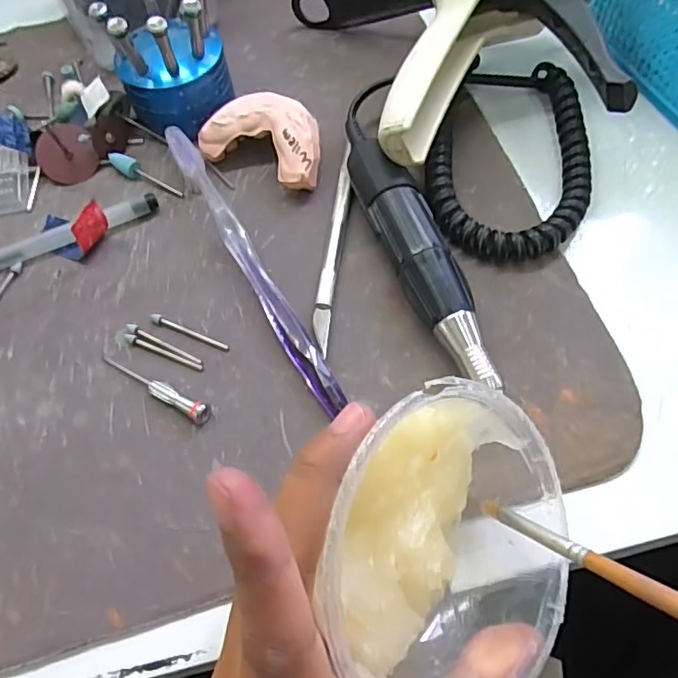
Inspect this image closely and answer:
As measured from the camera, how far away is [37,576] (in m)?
0.22

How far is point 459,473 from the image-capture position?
20.0cm

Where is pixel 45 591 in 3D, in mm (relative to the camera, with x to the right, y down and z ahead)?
(-111, 96, 213)

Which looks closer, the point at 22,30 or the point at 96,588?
the point at 96,588

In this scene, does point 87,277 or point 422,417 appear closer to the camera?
point 422,417

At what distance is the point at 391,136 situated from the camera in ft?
0.83

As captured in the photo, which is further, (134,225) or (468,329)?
(134,225)

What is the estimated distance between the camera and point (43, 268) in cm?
28.6

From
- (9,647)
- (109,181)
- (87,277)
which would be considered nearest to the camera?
(9,647)

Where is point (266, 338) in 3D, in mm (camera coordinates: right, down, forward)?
(-33, 0, 257)

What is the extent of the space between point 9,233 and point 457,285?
23.3 cm

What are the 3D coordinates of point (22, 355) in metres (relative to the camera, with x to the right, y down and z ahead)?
(-0.147, 0.008, 0.262)

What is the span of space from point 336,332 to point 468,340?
0.198ft

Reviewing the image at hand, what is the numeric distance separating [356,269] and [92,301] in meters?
0.13

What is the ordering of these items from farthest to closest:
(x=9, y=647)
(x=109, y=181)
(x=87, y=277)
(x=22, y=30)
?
1. (x=22, y=30)
2. (x=109, y=181)
3. (x=87, y=277)
4. (x=9, y=647)

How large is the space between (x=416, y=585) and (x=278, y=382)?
10.4cm

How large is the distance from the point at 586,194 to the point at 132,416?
0.781ft

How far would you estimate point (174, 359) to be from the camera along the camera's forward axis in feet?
0.84

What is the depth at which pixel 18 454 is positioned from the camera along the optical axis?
0.24 meters

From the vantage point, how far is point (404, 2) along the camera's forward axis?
33.2 centimetres

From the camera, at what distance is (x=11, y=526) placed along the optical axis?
0.741ft

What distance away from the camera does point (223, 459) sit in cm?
23.5

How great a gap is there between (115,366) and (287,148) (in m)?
0.14
